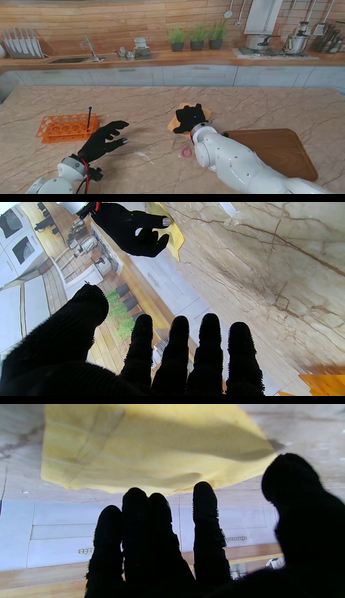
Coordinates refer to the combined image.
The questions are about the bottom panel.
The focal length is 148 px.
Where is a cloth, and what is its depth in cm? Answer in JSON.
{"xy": [150, 447], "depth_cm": 8.8}
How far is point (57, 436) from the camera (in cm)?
7.5
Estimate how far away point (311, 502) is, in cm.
5.5
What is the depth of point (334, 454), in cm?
9.4
